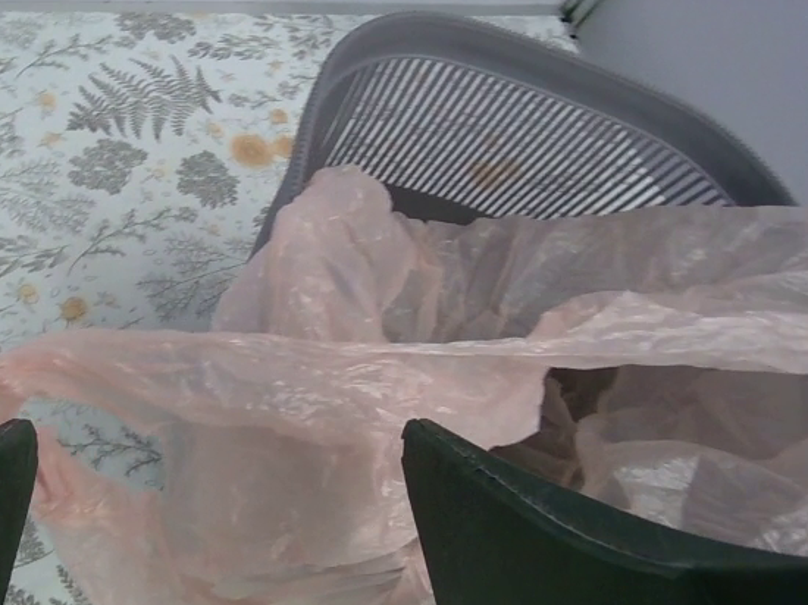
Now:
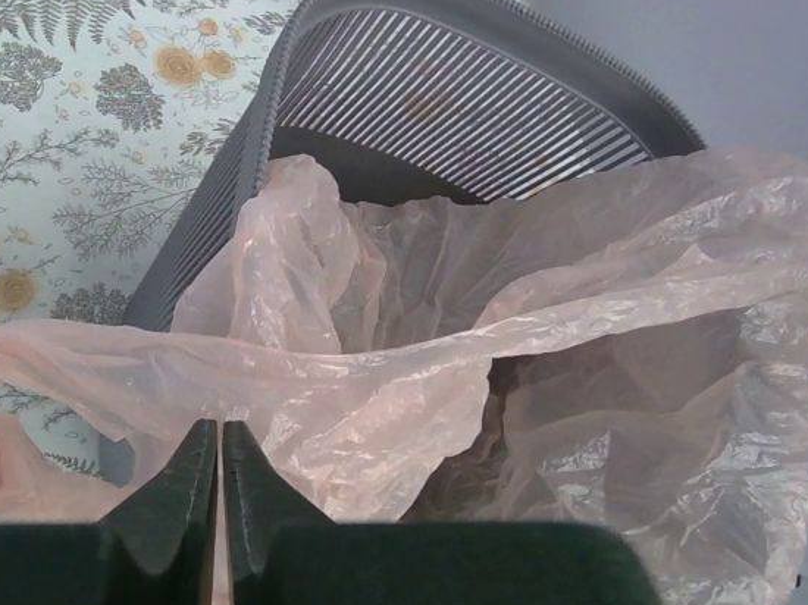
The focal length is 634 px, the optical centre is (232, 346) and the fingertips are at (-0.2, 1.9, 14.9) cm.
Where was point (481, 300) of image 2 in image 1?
[542, 310]
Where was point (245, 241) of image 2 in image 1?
[283, 241]
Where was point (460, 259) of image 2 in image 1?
[528, 267]
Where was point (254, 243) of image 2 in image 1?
[292, 241]
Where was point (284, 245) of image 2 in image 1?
[324, 243]
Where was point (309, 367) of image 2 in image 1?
[353, 355]
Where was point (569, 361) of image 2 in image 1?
[647, 396]
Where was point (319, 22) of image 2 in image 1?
[352, 72]
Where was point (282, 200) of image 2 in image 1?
[321, 204]
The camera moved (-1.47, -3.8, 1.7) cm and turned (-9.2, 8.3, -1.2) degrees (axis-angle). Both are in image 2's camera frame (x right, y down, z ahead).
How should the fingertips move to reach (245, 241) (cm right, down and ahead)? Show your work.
Match in image 1: (283, 241)
Lens distortion: small
Corrected for the turn = (283, 241) rotated by (9.2, -8.3, 1.2) degrees = (194, 133)
Disparity in y = 133 - 241 = -108 px
Pixels from centre = 133 - 346 = -213 px
Depth = (focal length * move down - pixels from centre * move ahead) / disparity = (634 * (-3.8) - (-213) * 1.7) / (-108) = (-2409.2 - (-362.1)) / (-108) = -2047.1 / (-108) = 19.0 cm
Right of the camera = (x - centre x) * depth / focal length = (245 - 232) * 19.0 / 634 = 0.4 cm
Down from the camera = (y - centre y) * depth / focal length = (241 - 346) * 19.0 / 634 = -3.1 cm
Offset = (right, down, depth) - fingertips = (0.4, -3.1, 19.0) - (-0.2, 1.9, 14.9) = (0.6, -5.0, 4.1) cm
Between the fingers? no
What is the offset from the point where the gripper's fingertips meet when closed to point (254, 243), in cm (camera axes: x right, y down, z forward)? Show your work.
Match in image 1: (292, 241)
Lens distortion: small
Corrected for the turn = (292, 241) rotated by (9.2, -8.3, 1.2) degrees = (204, 133)
Disparity in y = 133 - 243 = -110 px
Pixels from centre = 133 - 346 = -213 px
Depth = (focal length * move down - pixels from centre * move ahead) / disparity = (634 * (-3.8) - (-213) * 1.7) / (-110) = (-2409.2 - (-362.1)) / (-110) = -2047.1 / (-110) = 18.6 cm
Right of the camera = (x - centre x) * depth / focal length = (254 - 232) * 18.6 / 634 = 0.6 cm
Down from the camera = (y - centre y) * depth / focal length = (243 - 346) * 18.6 / 634 = -3.0 cm
Offset = (right, down, depth) - fingertips = (0.6, -3.0, 18.6) - (-0.2, 1.9, 14.9) = (0.8, -4.9, 3.7) cm
Between the fingers? no
